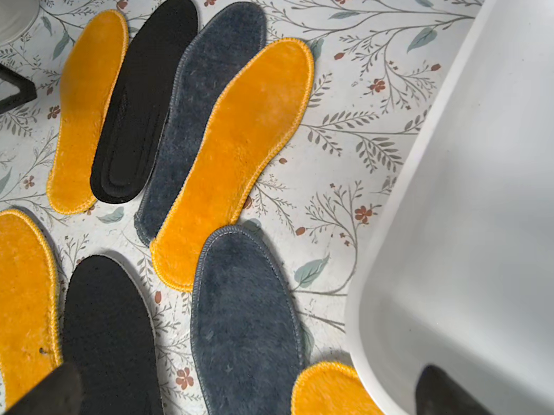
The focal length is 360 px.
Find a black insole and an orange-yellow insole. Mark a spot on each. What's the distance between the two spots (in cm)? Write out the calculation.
Black insole: pixel (141, 96), depth ≈ 36.9 cm
Orange-yellow insole: pixel (261, 105), depth ≈ 32.5 cm
Offset in the image plane ≈ 12.4 cm
Depth offset = 36.9 - 32.5 = 4.4 cm
Straight-line distance = √(offset in the image plane² + depth offset²) = √(12.4² + 4.4²) = 13.2 cm
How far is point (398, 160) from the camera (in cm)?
28.8
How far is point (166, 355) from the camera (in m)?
0.279
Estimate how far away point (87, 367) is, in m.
0.286
